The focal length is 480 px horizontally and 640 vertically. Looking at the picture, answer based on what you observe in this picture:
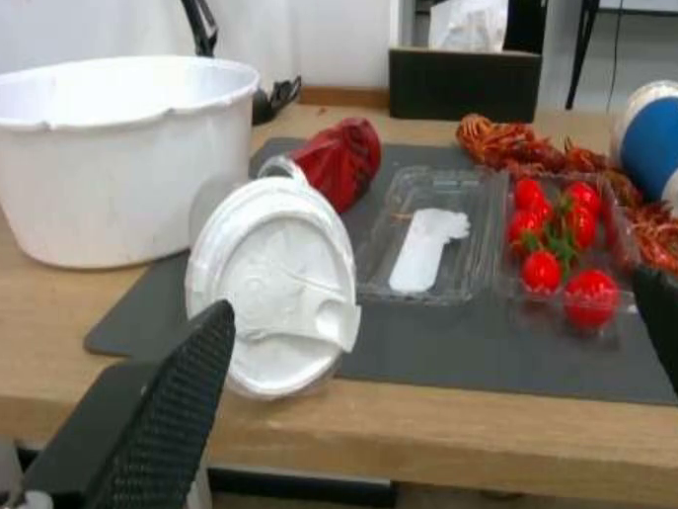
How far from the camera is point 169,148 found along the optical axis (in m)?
0.360

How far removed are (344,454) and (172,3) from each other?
0.778 metres

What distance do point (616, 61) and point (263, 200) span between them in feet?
9.404

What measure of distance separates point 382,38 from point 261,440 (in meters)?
0.640

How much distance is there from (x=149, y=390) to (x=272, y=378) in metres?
0.165

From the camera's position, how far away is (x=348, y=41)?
0.799 metres

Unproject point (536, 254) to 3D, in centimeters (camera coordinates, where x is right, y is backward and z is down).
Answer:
(13.7, -32.3, 0.0)

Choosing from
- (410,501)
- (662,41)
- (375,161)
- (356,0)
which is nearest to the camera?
(375,161)

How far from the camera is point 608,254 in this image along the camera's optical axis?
1.159ft

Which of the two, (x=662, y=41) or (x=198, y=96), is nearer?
(x=198, y=96)

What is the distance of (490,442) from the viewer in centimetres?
23.4

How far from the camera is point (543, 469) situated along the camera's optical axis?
22.7cm

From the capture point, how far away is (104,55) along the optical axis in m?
0.899

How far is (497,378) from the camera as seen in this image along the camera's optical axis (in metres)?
0.270

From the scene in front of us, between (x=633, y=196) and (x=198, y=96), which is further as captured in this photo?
(x=198, y=96)

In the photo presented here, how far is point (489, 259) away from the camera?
33.4cm

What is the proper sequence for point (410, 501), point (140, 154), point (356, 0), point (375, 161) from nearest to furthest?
point (140, 154) → point (375, 161) → point (356, 0) → point (410, 501)

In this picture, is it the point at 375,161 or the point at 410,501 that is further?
the point at 410,501

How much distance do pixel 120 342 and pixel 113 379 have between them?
250 mm

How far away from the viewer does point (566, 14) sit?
8.049ft

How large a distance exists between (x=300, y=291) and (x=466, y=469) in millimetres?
107

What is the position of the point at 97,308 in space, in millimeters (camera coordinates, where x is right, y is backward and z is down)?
(-167, -353, 28)

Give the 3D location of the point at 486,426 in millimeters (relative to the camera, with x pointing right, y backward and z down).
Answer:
(76, -243, 67)
